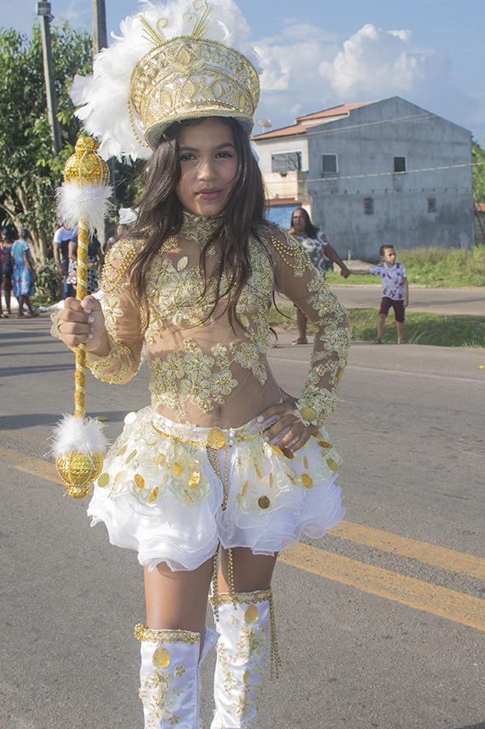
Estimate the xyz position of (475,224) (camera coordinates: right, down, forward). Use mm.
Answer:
(12797, -7717, 51295)

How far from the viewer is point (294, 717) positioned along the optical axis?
3052mm

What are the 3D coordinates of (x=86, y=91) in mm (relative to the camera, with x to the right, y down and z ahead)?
(-449, -785, 2669)

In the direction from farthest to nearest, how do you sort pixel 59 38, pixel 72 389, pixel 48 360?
pixel 59 38 > pixel 48 360 > pixel 72 389

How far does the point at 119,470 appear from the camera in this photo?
2449 mm

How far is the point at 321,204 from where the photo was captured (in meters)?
45.5

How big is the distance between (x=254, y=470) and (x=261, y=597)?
38cm

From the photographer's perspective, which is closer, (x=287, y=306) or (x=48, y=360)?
(x=48, y=360)

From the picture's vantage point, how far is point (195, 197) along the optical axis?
244 cm

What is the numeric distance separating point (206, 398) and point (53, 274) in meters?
19.3

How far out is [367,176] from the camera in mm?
47035

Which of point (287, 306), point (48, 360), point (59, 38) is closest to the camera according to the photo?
point (48, 360)

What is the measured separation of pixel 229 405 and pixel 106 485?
39 cm

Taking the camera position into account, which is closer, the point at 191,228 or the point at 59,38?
the point at 191,228

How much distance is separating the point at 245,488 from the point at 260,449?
0.39ft

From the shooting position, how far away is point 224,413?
2477mm

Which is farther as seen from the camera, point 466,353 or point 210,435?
point 466,353

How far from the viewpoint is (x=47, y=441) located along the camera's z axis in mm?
7086

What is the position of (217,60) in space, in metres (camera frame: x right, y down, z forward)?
(-0.06, -0.80, 2.44)

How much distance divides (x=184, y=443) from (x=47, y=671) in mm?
1462

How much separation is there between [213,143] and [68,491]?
102cm

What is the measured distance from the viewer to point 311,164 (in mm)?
45279

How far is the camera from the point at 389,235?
47.9 m
